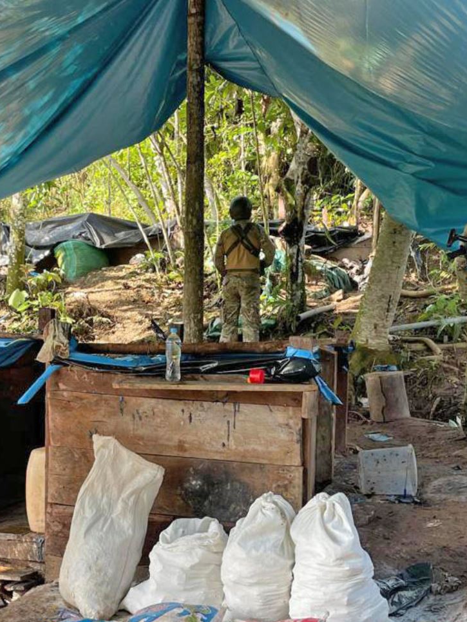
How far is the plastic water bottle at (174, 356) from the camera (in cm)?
409.4
